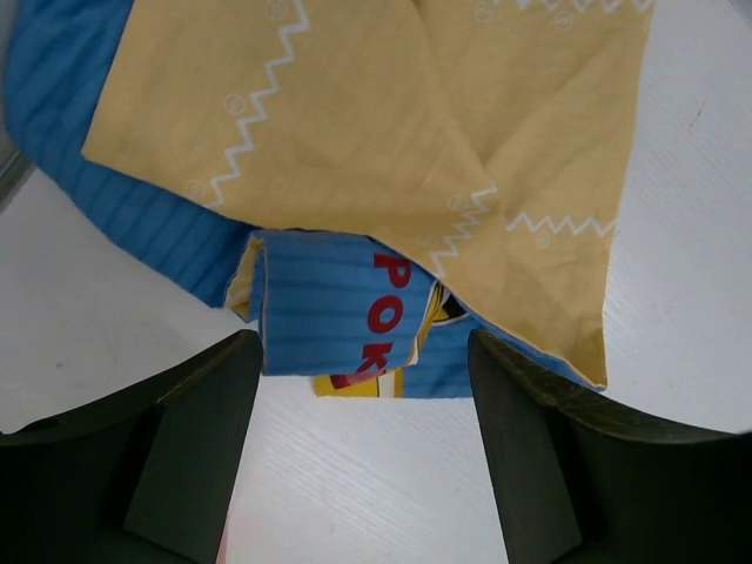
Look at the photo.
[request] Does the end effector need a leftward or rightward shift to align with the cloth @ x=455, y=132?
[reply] right
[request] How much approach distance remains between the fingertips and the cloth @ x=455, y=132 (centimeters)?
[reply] 15.1
